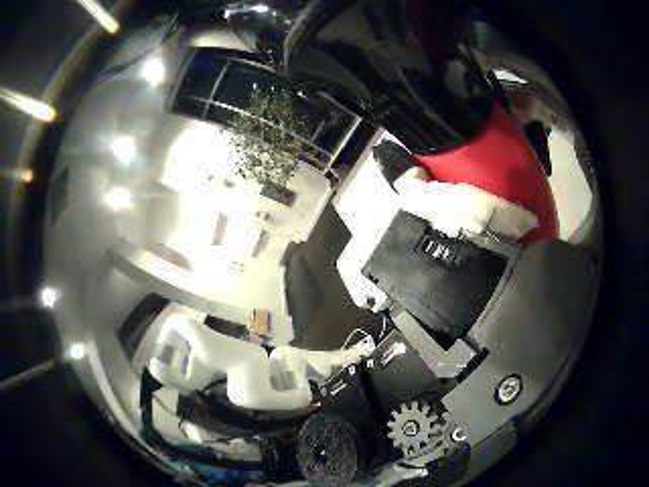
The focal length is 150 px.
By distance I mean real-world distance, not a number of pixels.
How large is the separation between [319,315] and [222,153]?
11.056 ft

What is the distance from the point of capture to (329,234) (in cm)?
273.9

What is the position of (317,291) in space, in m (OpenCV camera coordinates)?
(-0.073, 0.806, 2.365)

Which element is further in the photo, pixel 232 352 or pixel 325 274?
pixel 325 274

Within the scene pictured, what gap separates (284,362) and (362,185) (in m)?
1.061

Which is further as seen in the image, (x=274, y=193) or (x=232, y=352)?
(x=274, y=193)

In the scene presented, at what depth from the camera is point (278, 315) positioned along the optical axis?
8.922ft

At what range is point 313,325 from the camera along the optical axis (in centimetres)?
209.4

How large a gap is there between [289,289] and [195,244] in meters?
2.732

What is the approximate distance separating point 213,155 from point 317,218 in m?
2.587

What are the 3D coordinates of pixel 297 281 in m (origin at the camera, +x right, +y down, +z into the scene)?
(-0.532, 0.872, 3.204)

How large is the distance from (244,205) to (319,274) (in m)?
2.126

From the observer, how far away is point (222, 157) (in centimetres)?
241.6

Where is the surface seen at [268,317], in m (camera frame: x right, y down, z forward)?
(-0.985, 1.430, 2.572)

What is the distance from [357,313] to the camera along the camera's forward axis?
1.478 meters

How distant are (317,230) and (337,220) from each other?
2.463ft

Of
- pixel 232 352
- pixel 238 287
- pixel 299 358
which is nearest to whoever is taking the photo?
pixel 232 352

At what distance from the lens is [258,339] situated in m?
2.189

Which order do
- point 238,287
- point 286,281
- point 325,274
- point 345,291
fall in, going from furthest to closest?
1. point 286,281
2. point 238,287
3. point 325,274
4. point 345,291

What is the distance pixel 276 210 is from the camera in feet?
10.550

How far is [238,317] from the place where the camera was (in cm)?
270.3

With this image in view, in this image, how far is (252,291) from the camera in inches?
123.20

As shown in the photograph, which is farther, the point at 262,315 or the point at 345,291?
the point at 262,315
